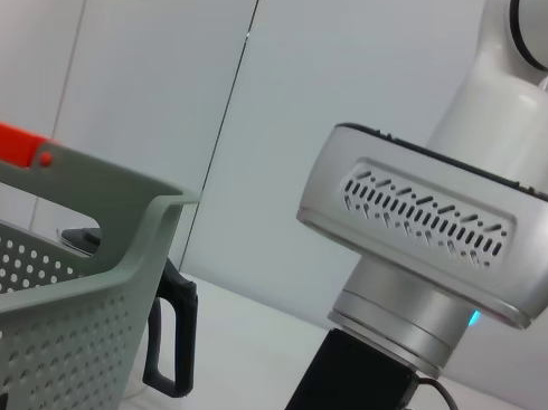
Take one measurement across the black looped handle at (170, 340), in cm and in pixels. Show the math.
True size ≈ 9.8 cm
Opposite edges: (167, 394), (175, 268)
Size in pixels = √((175 − 167)² + (394 − 268)²) = 126 px
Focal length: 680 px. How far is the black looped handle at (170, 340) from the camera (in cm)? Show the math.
Distance from the camera = focal length × true size / size in pixels = 680 × 9.8 / 126 = 52.9 cm
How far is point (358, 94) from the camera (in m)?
0.88
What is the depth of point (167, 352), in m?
0.66
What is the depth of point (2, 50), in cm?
56.0
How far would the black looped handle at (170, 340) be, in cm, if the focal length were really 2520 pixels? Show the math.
Distance from the camera = focal length × true size / size in pixels = 2520 × 9.8 / 126 = 196.0 cm
